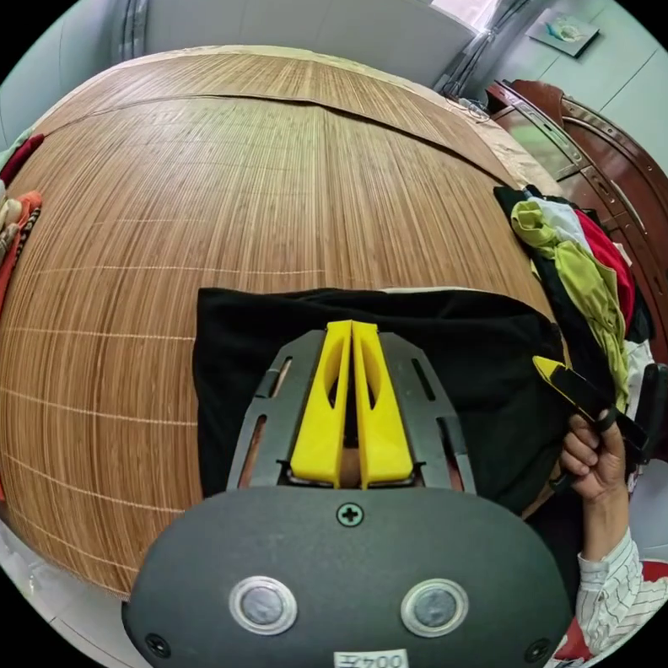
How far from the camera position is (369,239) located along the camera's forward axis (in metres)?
0.296

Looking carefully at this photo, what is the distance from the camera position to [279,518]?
1.81 inches

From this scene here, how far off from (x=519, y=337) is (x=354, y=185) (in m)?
0.330

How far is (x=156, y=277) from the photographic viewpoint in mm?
202

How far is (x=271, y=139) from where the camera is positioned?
1.054ft

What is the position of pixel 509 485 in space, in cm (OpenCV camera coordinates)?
(19.8, 17.7, 19.4)

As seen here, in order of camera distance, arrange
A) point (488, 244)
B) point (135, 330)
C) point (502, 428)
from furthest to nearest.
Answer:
point (488, 244)
point (502, 428)
point (135, 330)

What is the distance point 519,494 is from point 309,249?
38.5cm

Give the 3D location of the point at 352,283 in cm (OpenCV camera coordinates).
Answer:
(2.0, -5.6, 26.2)

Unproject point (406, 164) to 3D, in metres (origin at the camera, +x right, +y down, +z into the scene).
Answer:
(0.143, -0.346, 0.401)

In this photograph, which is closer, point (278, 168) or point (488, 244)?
point (278, 168)

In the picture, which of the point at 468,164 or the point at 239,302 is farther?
the point at 468,164

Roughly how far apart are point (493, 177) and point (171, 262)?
881 millimetres

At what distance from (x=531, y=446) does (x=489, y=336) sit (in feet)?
0.512

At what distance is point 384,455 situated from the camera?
6.5 centimetres

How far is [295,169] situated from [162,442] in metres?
0.377

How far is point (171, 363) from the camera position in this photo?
0.184 m

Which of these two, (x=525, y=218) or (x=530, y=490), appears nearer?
(x=530, y=490)

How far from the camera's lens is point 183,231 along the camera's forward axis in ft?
0.741

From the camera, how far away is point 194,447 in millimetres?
167

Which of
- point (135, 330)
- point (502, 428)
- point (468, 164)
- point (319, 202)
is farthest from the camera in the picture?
point (468, 164)

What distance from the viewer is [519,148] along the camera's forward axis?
82.2 cm

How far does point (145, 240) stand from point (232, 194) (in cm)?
12.2
